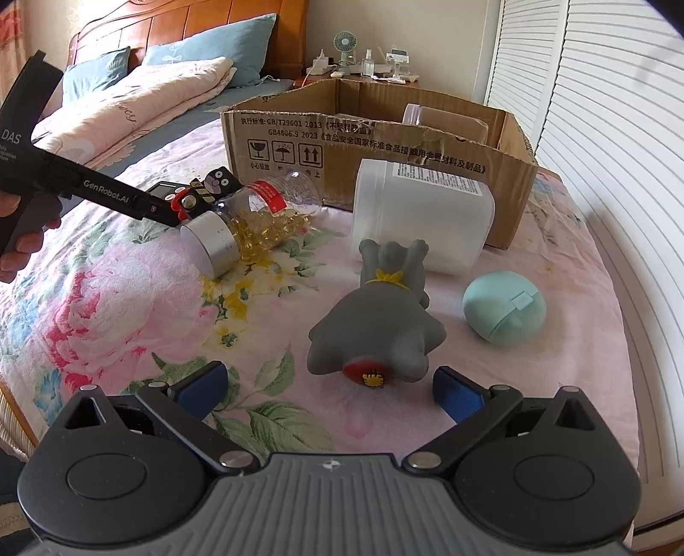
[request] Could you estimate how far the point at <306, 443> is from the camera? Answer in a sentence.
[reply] That's 129 mm.
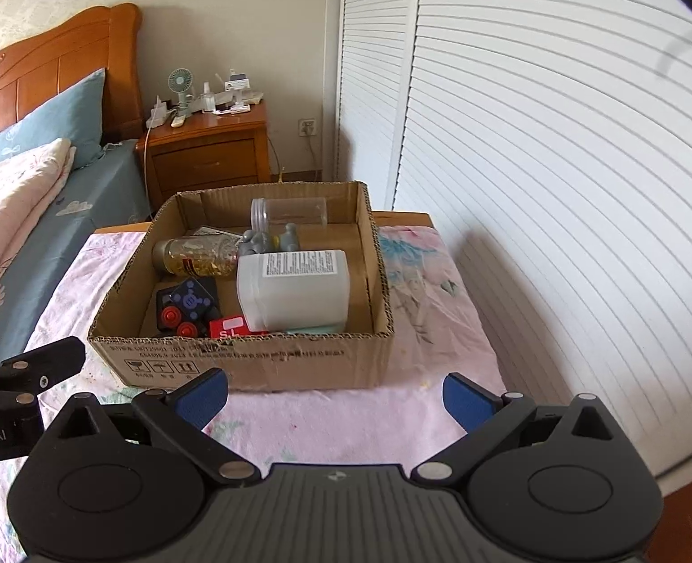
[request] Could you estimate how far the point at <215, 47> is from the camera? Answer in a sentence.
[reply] That's 1073 mm.
